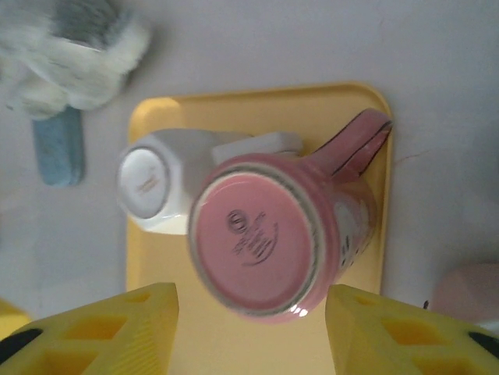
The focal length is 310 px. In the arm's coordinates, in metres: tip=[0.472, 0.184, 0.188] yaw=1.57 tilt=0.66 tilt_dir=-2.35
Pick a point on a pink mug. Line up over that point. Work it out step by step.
Pink mug: at (279, 224)
Going straight down, the gripper lands at: (304, 261)
Error right in the image ≈ -0.013 m
Error up in the image ≈ 0.015 m
Image right, in the arm's axes = (cos(yaw), sin(yaw)) = (cos(1.57), sin(1.57)) = (0.001, 1.000)
Image up, in the arm's axes = (-sin(yaw), cos(yaw)) = (-1.000, 0.001)
Move = error right · image right + error up · image up = -0.013 · (0.001, 1.000) + 0.015 · (-1.000, 0.001) = (-0.015, -0.013) m
New position = tip + move = (0.472, 0.184) + (-0.015, -0.013) = (0.457, 0.171) m
Length of the move = √((-0.015)² + (-0.013)²) = 0.01985 m
Already lined up (within 0.02 m)? 0.01985 < 0.02, so yes
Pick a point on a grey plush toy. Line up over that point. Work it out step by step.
Grey plush toy: at (80, 47)
Going straight down, the gripper lands at: (304, 261)
Error right in the image ≈ -0.227 m
Error up in the image ≈ 0.158 m
Image right, in the arm's axes = (cos(yaw), sin(yaw)) = (cos(1.57), sin(1.57)) = (0.001, 1.000)
Image up, in the arm's axes = (-sin(yaw), cos(yaw)) = (-1.000, 0.001)
Move = error right · image right + error up · image up = -0.227 · (0.001, 1.000) + 0.158 · (-1.000, 0.001) = (-0.158, -0.227) m
New position = tip + move = (0.472, 0.184) + (-0.158, -0.227) = (0.314, -0.043) m
Length of the move = √((-0.158)² + (-0.227)²) = 0.277 m
Already lined up (within 0.02 m)? 0.277 ≥ 0.02, so no
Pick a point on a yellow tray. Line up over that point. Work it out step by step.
Yellow tray: at (217, 343)
Going straight down, the gripper lands at: (304, 261)
Error right in the image ≈ -0.133 m
Error up in the image ≈ -0.128 m
Image right, in the arm's axes = (cos(yaw), sin(yaw)) = (cos(1.57), sin(1.57)) = (0.001, 1.000)
Image up, in the arm's axes = (-sin(yaw), cos(yaw)) = (-1.000, 0.001)
Move = error right · image right + error up · image up = -0.133 · (0.001, 1.000) + (-0.128) · (-1.000, 0.001) = (0.128, -0.133) m
New position = tip + move = (0.472, 0.184) + (0.128, -0.133) = (0.600, 0.051) m
Length of the move = √(0.128² + (-0.133)²) = 0.185 m
Already lined up (within 0.02 m)? 0.185 ≥ 0.02, so no
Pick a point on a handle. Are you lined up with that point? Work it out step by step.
Handle: at (276, 142)
Going straight down, the gripper lands at: (304, 261)
Error right in the image ≈ -0.042 m
Error up in the image ≈ 0.062 m
Image right, in the arm's axes = (cos(yaw), sin(yaw)) = (cos(1.57), sin(1.57)) = (0.001, 1.000)
Image up, in the arm's axes = (-sin(yaw), cos(yaw)) = (-1.000, 0.001)
Move = error right · image right + error up · image up = -0.042 · (0.001, 1.000) + 0.062 · (-1.000, 0.001) = (-0.062, -0.042) m
New position = tip + move = (0.472, 0.184) + (-0.062, -0.042) = (0.410, 0.142) m
Length of the move = √((-0.062)² + (-0.042)²) = 0.075 m
Lined up (within 0.02 m)? 0.075 ≥ 0.02, so no
